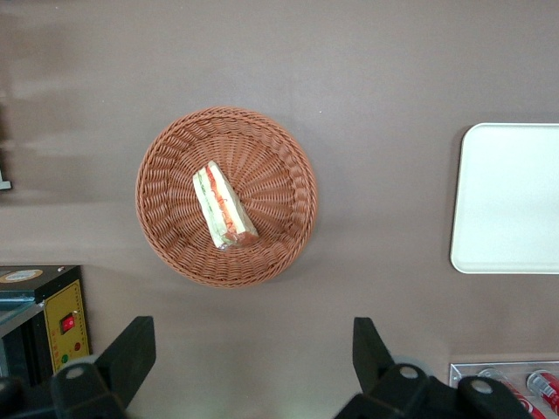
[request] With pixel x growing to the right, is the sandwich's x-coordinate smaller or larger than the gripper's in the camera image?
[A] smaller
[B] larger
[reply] A
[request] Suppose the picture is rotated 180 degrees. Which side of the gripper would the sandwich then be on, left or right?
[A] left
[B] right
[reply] B
